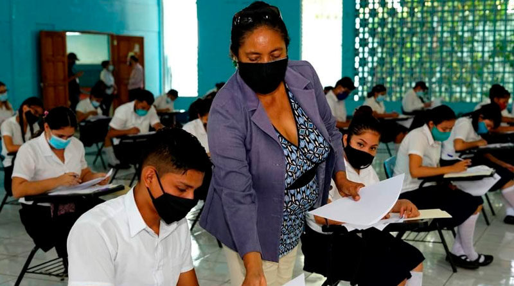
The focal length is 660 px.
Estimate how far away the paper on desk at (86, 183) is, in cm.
369.3
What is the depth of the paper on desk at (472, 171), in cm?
434.0
